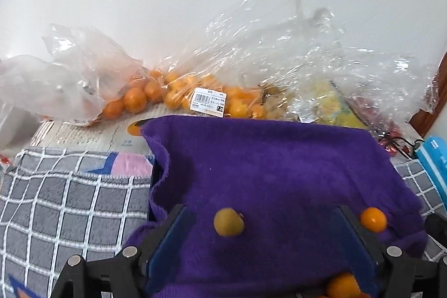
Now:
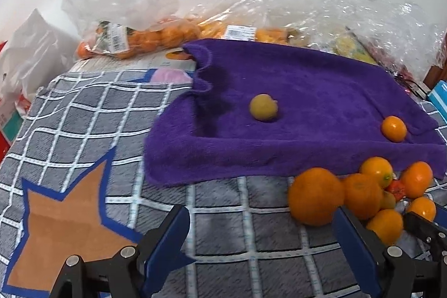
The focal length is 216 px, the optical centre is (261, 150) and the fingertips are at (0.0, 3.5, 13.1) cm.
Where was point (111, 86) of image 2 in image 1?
[72, 179]
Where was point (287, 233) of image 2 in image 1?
out of view
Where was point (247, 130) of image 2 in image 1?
[211, 250]
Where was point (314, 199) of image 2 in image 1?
out of view
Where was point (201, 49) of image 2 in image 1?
[160, 148]
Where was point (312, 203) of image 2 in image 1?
out of view
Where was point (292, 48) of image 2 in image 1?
[267, 122]
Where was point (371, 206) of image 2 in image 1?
out of view
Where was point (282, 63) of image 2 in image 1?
[255, 141]
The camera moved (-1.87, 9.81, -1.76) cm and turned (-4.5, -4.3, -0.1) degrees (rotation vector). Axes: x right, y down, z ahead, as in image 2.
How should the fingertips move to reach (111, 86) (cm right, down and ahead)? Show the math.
Match in image 1: (72, 179)
Lens distortion: too large to triangulate
Depth ≈ 21.3 cm
Right of the camera ≈ -18.8 cm
Down from the camera ≈ -8.0 cm
Offset = (right, down, depth) - fingertips = (-18.8, -8.0, 21.3) - (0.0, 3.5, 13.1) = (-18.8, -11.5, 8.2) cm
Between the fingers? no
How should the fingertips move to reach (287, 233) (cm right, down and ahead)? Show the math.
Match in image 1: out of view, so can't triangulate
Depth ≈ 14.9 cm
Right of the camera ≈ 1.9 cm
Down from the camera ≈ 6.1 cm
Offset = (right, down, depth) - fingertips = (1.9, 6.1, 14.9) - (0.0, 3.5, 13.1) = (1.9, 2.6, 1.8) cm
Between the fingers? no
